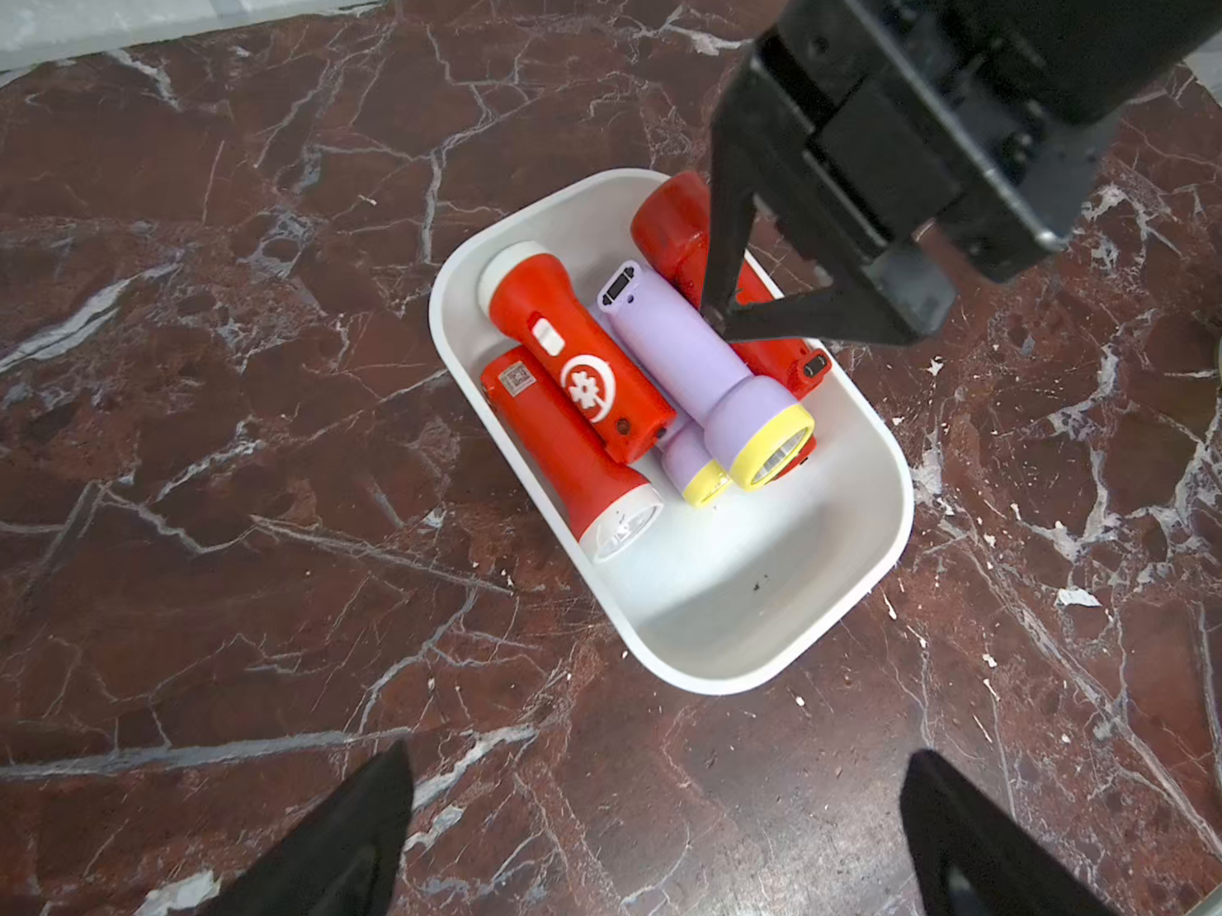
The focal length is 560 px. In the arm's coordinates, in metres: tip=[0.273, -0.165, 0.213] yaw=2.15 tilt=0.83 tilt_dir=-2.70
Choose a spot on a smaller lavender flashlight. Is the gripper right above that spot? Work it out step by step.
Smaller lavender flashlight: at (690, 478)
Spot straight below the gripper: (596, 712)
Offset right in the picture ≈ 0.043 m
Offset up in the picture ≈ 0.107 m
Picture right, in the arm's axes = (cos(yaw), sin(yaw)) = (cos(2.15), sin(2.15)) = (-0.547, 0.837)
Picture up, in the arm's axes = (-sin(yaw), cos(yaw)) = (-0.837, -0.547)
Move = offset right × picture right + offset up × picture up = 0.043 × (-0.547, 0.837) + 0.107 × (-0.837, -0.547) = (-0.113, -0.023) m
Target = tip + move = (0.273, -0.165) + (-0.113, -0.023) = (0.160, -0.188) m
Distance to move = √((-0.113)² + (-0.023)²) = 0.115 m
Lined up (within 0.02 m)? 0.115 ≥ 0.02, so no
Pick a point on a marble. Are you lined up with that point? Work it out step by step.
Marble: at (124, 488)
Spot straight below the gripper: (596, 712)
Offset right in the picture ≈ -0.247 m
Offset up in the picture ≈ 0.102 m
Picture right, in the arm's axes = (cos(yaw), sin(yaw)) = (cos(2.15), sin(2.15)) = (-0.547, 0.837)
Picture up, in the arm's axes = (-sin(yaw), cos(yaw)) = (-0.837, -0.547)
Move = offset right × picture right + offset up × picture up = -0.247 × (-0.547, 0.837) + 0.102 × (-0.837, -0.547) = (0.050, -0.263) m
Target = tip + move = (0.273, -0.165) + (0.050, -0.263) = (0.323, -0.428) m
Distance to move = √(0.050² + (-0.263)²) = 0.268 m
Lined up (within 0.02 m)? 0.268 ≥ 0.02, so no
